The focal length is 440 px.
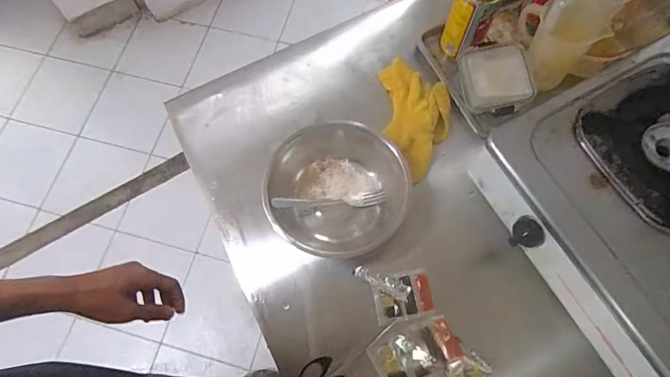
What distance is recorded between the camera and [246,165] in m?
1.574

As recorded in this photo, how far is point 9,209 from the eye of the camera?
166.4 cm

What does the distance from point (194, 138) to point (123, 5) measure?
0.706 m

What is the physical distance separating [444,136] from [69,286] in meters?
0.578

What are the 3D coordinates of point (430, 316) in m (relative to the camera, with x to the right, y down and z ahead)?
(0.138, 0.185, 0.632)

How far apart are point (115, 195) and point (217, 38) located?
77.0 cm

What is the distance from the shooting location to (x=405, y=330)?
628 millimetres

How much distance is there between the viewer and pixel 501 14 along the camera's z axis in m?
0.832

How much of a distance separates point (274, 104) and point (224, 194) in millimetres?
375

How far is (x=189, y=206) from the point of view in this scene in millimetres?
1576

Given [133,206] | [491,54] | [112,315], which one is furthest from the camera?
[133,206]

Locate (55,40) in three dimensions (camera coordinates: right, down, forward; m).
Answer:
(-1.151, -0.612, 1.806)

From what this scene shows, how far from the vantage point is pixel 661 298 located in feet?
1.847

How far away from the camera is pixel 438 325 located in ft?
2.052

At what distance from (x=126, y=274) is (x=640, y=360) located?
661 mm

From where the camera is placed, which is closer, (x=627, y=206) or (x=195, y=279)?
(x=627, y=206)

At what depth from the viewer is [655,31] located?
2.304 feet

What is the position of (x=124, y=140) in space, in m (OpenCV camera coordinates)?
(-0.796, -0.182, 1.659)

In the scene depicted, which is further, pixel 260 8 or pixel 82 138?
pixel 260 8

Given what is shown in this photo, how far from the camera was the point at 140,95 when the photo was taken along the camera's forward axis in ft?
5.704

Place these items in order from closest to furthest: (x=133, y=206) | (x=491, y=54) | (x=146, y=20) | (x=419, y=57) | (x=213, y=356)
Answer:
(x=491, y=54) < (x=419, y=57) < (x=213, y=356) < (x=133, y=206) < (x=146, y=20)

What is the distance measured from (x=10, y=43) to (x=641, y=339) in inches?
91.82

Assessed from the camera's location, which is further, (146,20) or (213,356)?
(146,20)
